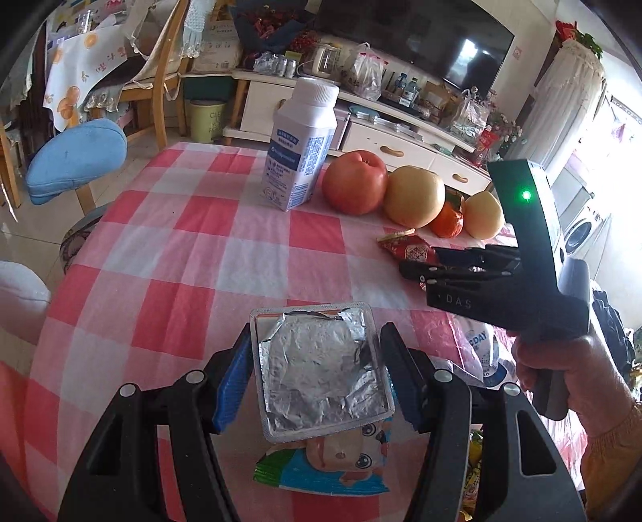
> depth from camera for the blue cartoon snack packet near column 325, row 466
92mm
> Less than 1800mm from the camera: is that where the surface at column 196, row 92 is? (Y/N)
Y
> Determine whether the table near column 169, row 257 or the square foil-lidded cup near column 321, row 370 is closer to the camera.
The square foil-lidded cup
> Tell me how much more distant the surface at column 426, row 204 is than the surface at column 464, row 281.
115mm
> how much deeper in the frame is the surface at column 484, row 220 than the surface at column 191, row 294
159mm
> Please tell me the depth of the surface at column 254, row 438 as seen from the camera.
116mm
